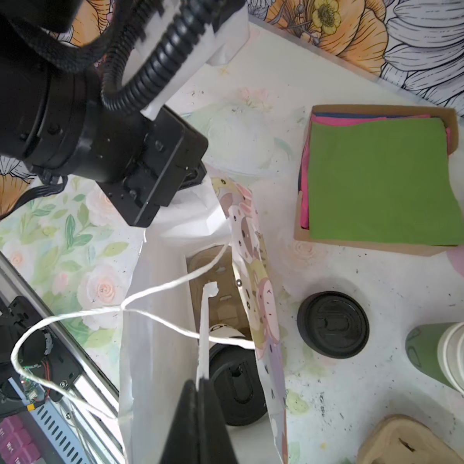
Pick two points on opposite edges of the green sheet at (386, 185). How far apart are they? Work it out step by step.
True size ~ 19.1 cm
Edges: (385, 120), (388, 242)
Size in the image = sqrt((388 - 385)**2 + (242 - 120)**2) = 122 px
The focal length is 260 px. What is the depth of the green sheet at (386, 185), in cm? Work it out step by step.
Distance from the camera = focal length * true size / size in the image = 260 * 19.1 / 122 = 40.7 cm
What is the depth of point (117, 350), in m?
0.47
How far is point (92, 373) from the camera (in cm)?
46.6
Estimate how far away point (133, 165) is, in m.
0.16
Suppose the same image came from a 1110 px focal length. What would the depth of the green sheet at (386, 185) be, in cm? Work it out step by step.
Distance from the camera = focal length * true size / size in the image = 1110 * 19.1 / 122 = 173.8 cm
